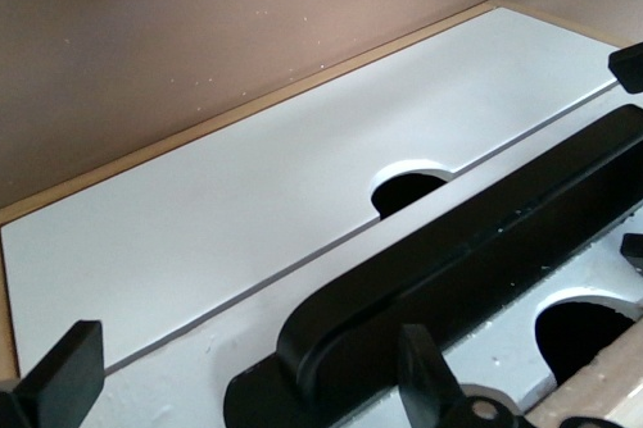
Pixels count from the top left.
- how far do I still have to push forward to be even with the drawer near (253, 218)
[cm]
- Approx. 6.0 cm.
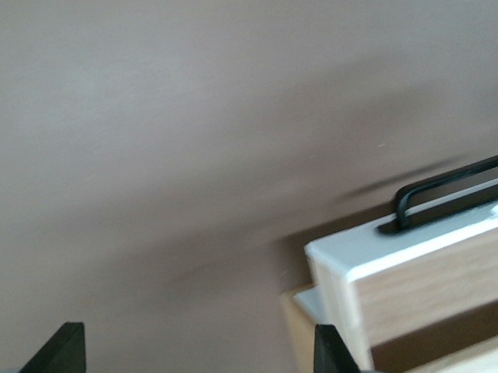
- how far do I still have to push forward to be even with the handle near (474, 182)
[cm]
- Approx. 20.9 cm.
